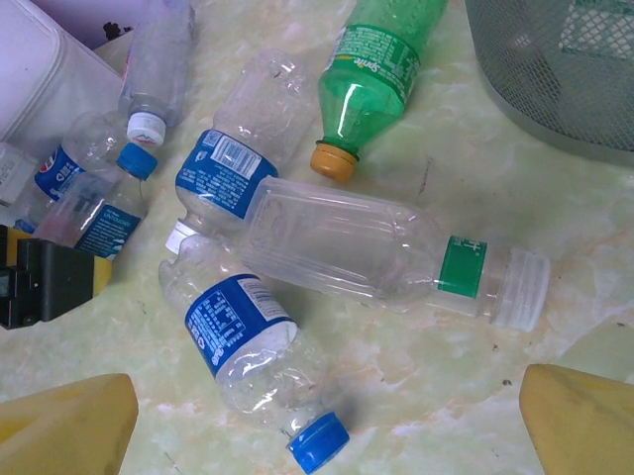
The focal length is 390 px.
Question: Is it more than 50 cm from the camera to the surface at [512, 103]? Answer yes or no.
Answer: no

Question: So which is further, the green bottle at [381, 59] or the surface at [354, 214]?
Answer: the green bottle at [381, 59]

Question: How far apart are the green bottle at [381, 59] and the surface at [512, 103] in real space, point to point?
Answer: approx. 8.4 cm

